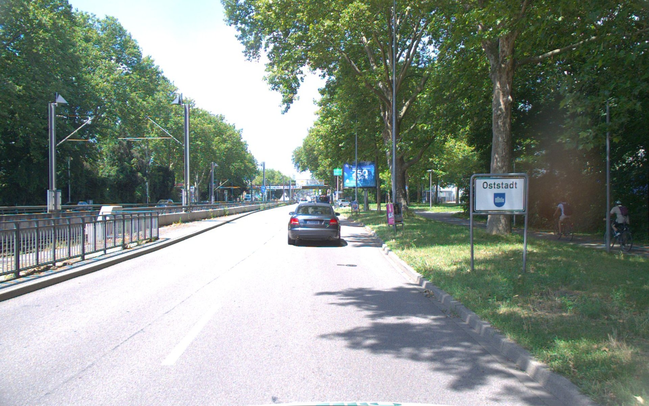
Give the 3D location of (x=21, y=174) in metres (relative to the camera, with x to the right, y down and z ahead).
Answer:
(-28.34, -2.17, 50.19)

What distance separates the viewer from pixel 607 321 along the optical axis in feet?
19.6

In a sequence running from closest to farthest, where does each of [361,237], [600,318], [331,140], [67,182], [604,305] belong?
[600,318] → [604,305] → [361,237] → [331,140] → [67,182]

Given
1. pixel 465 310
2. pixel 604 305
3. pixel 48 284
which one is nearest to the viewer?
pixel 604 305

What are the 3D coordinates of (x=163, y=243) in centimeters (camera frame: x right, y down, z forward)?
(-557, 138, 1832)

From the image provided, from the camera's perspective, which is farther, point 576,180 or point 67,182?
point 67,182

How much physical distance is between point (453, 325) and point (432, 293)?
7.67 ft

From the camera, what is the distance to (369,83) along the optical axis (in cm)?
3569

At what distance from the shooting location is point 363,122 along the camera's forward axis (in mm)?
47961

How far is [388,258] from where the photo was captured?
599 inches

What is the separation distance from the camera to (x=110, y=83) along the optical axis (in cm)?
6026

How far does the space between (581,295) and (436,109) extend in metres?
21.6

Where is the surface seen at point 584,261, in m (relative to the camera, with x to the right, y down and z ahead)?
(5.72, 1.31, 12.25)

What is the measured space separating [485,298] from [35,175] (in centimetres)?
5289

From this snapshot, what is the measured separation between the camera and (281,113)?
3257cm

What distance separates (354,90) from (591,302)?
39.0 metres

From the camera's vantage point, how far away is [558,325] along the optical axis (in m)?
6.02

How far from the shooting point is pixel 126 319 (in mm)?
7150

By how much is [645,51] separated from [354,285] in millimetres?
6763

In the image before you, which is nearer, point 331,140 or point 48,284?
point 48,284

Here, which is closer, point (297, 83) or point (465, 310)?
point (465, 310)

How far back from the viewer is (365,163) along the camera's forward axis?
59030 mm

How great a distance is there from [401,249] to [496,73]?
6.69 m
